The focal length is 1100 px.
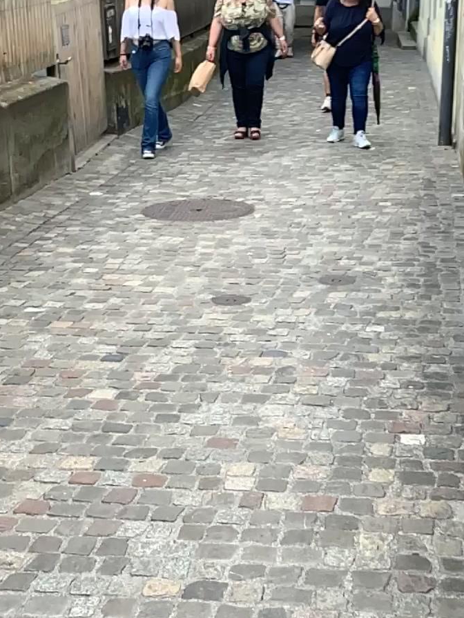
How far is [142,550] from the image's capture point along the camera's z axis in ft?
9.32

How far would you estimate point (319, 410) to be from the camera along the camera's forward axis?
3.73 meters

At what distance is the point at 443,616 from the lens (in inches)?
97.8

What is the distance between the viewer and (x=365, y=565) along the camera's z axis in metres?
2.72

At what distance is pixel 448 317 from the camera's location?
15.4 feet

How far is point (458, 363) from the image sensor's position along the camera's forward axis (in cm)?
413

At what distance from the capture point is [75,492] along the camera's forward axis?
3.17m

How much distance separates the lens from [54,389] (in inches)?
158

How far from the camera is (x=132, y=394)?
3.93 meters
